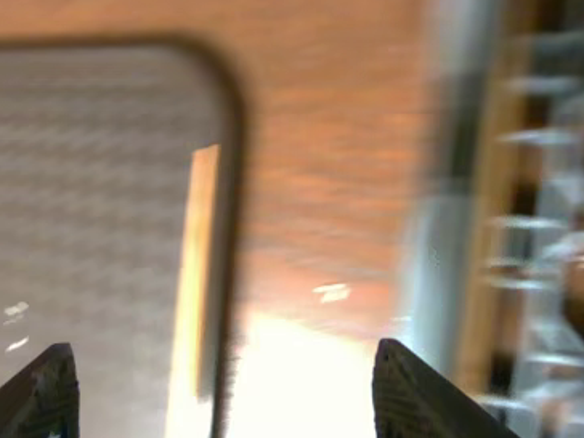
estimated depth of point 69,21 = 0.28 meters
measured depth of point 511,347 = 0.21 meters
3D distance between point 217,166 and point 52,235 = 0.11 meters
nearer item, point 329,191 vs point 52,235 = Point 329,191
3D distance between point 133,164 and point 511,347 = 0.19 meters
